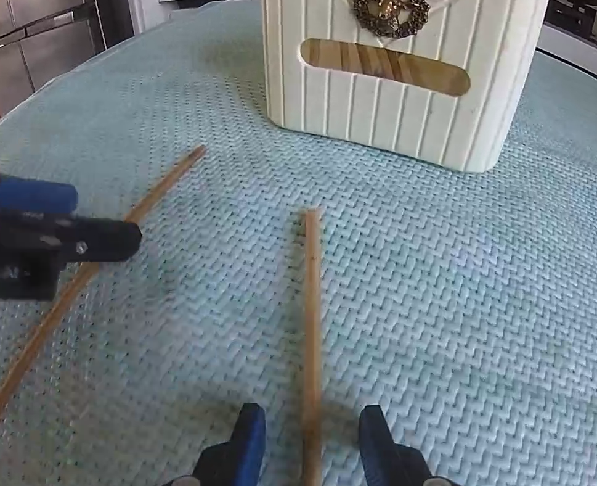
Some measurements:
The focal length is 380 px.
Checking: how far is the point at (323, 85) from my camera right now?
About 0.212 metres
What is the distance between the camera and the point at (77, 205)?
About 0.205 metres
Distance to the point at (241, 68) exceeds distance to the point at (73, 436) by how much?
About 0.228 metres
Checking: how far is the point at (374, 130) from my camera right now?
About 0.220 metres
How far away from the viewer does the point at (97, 406) sit?
About 0.119 metres
Is the gap between the camera and the point at (292, 224) smaller than 0.12 metres? Return a boolean.
False
Estimate, in the real 3D scene, the distance from the point at (77, 205) to the point at (292, 224).
About 0.135 metres
